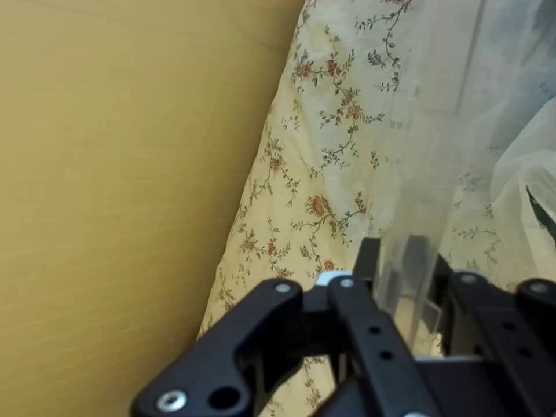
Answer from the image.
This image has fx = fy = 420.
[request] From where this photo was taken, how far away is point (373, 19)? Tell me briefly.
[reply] It's 60.1 centimetres away.
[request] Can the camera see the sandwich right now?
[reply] no
